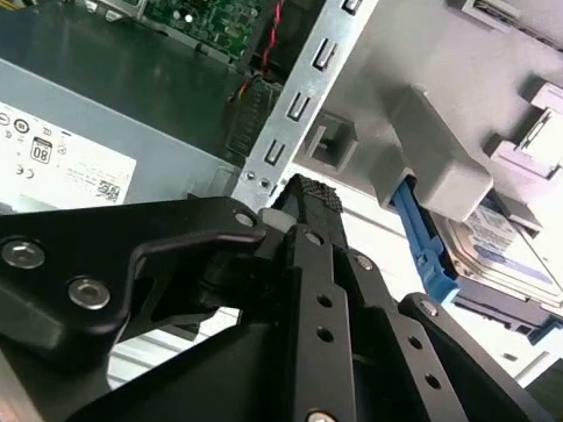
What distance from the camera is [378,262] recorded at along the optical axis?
43.2cm

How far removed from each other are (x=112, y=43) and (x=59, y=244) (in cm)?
22.2

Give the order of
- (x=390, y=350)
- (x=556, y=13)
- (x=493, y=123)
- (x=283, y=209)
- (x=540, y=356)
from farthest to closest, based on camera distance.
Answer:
1. (x=540, y=356)
2. (x=493, y=123)
3. (x=556, y=13)
4. (x=283, y=209)
5. (x=390, y=350)

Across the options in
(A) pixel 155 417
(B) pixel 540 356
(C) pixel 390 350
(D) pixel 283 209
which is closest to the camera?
(A) pixel 155 417

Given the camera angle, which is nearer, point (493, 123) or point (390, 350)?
point (390, 350)

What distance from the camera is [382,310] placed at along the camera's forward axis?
10.0 centimetres

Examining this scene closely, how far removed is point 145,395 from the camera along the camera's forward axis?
6.4cm

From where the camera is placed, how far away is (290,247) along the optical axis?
114 millimetres

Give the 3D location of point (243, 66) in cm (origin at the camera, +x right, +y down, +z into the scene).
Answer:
(-1.5, -5.9, 19.0)

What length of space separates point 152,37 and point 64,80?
0.396 feet

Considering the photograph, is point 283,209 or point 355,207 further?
point 355,207

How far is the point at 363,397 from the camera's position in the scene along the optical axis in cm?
8.2

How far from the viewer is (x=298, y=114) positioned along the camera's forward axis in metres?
0.19

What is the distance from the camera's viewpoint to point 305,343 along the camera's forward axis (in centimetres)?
7.7

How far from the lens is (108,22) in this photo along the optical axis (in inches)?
11.39

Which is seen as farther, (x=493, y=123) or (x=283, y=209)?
(x=493, y=123)

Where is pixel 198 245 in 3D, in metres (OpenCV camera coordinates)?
(-0.018, 0.007, 0.098)

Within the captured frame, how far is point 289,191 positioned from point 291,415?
105 mm

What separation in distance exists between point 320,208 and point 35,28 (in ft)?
0.61

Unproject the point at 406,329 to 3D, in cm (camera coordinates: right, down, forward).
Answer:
(2.6, 2.5, 9.6)

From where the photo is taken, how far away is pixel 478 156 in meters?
0.37

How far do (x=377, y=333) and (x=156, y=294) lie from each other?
4.7 centimetres

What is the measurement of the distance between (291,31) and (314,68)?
20 mm
